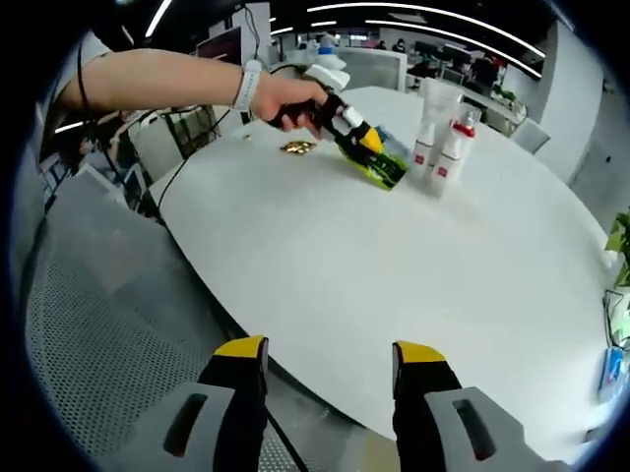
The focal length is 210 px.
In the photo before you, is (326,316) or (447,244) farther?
(447,244)

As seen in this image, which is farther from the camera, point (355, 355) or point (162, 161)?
point (162, 161)

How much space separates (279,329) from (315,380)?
2.54 inches

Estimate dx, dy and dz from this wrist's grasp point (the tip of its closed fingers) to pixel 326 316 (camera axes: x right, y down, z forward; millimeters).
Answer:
(-13, 17, 81)

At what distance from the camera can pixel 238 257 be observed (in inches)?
9.99

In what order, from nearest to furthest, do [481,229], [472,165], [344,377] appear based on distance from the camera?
[344,377] < [481,229] < [472,165]

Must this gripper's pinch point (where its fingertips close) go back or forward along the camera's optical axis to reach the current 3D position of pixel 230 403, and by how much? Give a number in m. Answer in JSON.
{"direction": "back", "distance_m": 0.079}

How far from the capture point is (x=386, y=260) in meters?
0.246

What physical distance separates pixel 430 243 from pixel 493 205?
209mm

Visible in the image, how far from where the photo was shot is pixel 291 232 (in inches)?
10.76

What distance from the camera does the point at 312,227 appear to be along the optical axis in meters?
0.277

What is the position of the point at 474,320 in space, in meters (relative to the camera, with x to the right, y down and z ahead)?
(0.175, 0.088, 0.193)

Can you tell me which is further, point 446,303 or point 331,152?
point 331,152

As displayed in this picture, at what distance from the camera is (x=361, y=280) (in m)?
0.231

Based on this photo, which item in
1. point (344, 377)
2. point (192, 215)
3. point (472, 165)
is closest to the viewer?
point (344, 377)

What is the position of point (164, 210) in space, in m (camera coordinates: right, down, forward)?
(-0.329, -0.072, 0.321)

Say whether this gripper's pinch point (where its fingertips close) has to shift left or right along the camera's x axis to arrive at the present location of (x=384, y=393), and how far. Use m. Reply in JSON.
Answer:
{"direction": "right", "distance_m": 0.043}

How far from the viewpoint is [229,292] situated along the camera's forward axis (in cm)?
22.6

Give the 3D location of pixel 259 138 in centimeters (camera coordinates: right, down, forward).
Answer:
(-17.3, -27.4, 45.5)

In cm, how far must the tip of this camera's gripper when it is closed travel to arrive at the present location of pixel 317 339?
8.0

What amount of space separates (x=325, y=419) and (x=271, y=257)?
0.644 ft

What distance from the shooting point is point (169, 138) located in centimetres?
113.5

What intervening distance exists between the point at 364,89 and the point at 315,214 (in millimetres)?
897

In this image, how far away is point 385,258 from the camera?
247 millimetres

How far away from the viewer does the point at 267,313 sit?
21.1 cm

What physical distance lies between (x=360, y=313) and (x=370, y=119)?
54.3 cm

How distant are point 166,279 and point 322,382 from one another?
22.9 cm
